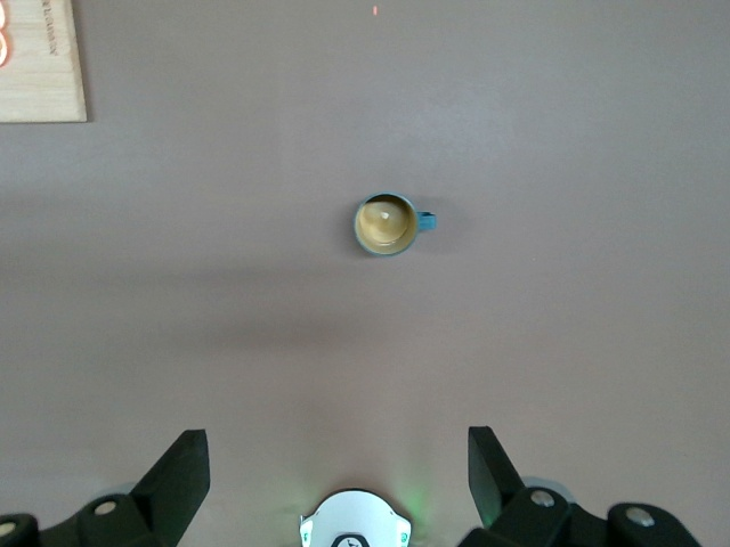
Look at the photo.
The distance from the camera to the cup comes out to 65.2cm.
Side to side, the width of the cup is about 9.4cm.
